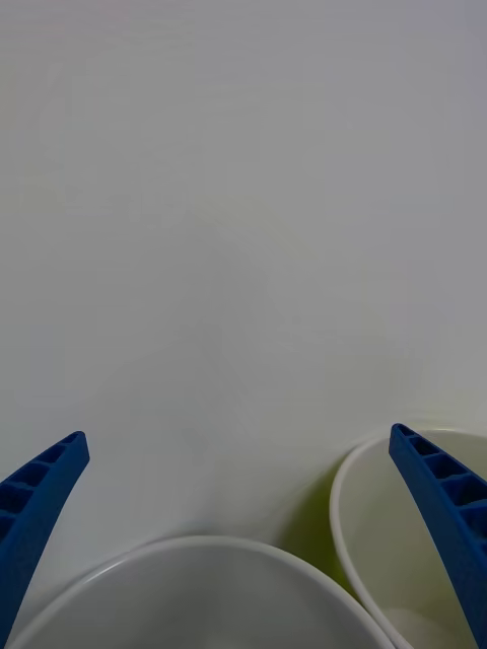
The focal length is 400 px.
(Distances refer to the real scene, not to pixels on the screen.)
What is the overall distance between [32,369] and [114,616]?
0.16 meters

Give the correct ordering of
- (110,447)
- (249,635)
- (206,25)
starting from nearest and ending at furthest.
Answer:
(206,25), (110,447), (249,635)

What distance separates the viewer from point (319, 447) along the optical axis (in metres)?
0.29

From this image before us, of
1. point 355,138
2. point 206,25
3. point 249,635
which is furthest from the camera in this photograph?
point 249,635

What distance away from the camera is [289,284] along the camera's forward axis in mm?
232

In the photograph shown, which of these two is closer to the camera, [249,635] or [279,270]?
[279,270]

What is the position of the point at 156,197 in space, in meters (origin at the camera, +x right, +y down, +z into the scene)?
(-0.039, -0.059, 0.181)

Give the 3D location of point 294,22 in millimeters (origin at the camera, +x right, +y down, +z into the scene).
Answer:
(26, -150, 195)

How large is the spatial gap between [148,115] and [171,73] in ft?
0.07

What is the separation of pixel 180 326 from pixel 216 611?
0.645 feet

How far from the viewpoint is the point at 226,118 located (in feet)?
0.62

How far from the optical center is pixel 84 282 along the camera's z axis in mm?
173

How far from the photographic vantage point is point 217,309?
0.21 metres

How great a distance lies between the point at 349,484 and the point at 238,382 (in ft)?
0.44

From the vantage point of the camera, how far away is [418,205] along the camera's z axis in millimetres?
269

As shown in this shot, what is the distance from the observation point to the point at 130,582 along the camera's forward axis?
0.762 feet

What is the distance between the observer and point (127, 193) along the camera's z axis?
17.5cm

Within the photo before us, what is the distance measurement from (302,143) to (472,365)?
278 millimetres

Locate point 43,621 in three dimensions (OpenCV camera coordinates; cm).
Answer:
(-10.2, 15.1, 20.3)

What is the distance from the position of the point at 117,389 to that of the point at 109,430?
23 mm

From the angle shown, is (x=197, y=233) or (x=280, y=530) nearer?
(x=197, y=233)

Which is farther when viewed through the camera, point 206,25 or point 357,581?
point 357,581

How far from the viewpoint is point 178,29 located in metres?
0.17
